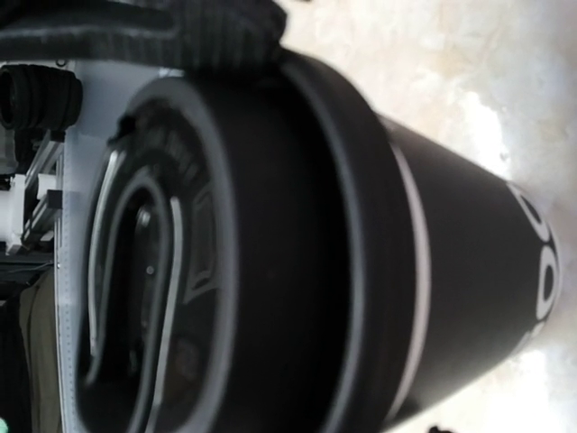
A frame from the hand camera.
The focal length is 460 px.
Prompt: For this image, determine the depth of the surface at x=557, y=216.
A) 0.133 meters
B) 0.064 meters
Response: A

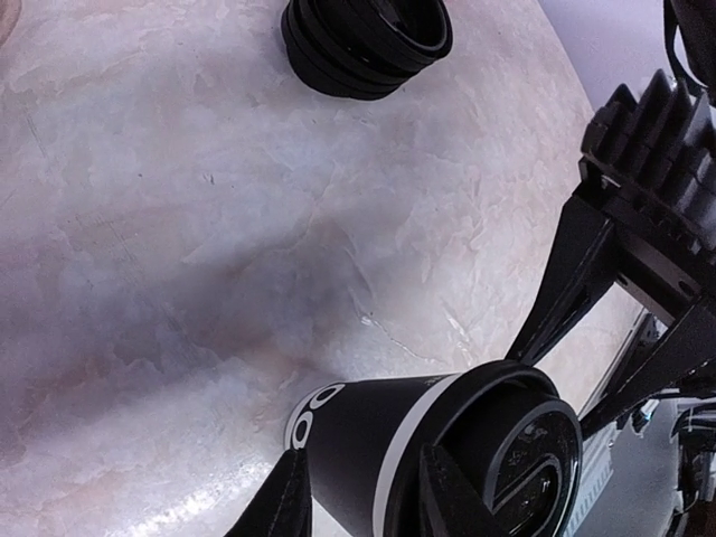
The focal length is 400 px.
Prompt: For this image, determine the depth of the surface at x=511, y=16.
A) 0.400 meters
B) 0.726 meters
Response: A

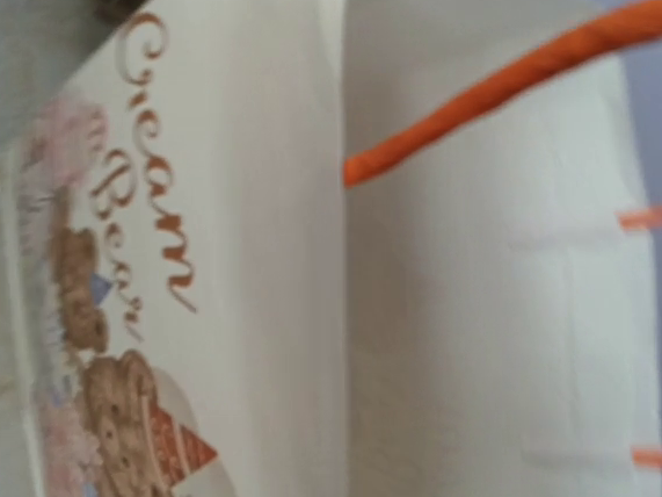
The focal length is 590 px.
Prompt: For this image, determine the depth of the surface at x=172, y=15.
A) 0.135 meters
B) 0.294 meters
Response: A

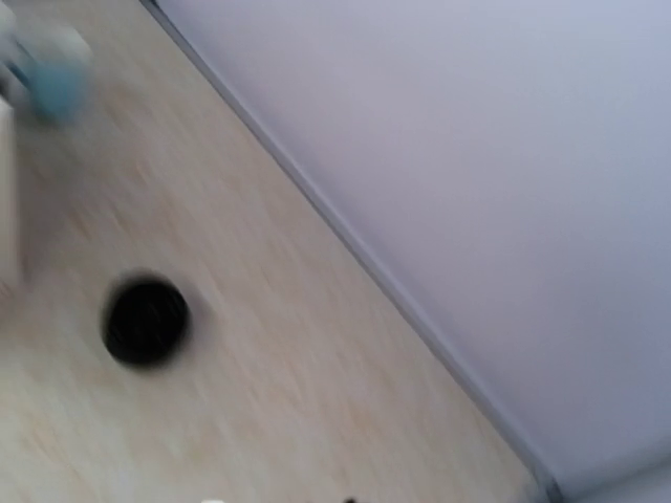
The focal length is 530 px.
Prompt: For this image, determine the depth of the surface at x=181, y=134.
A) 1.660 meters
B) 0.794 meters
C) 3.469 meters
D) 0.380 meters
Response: B

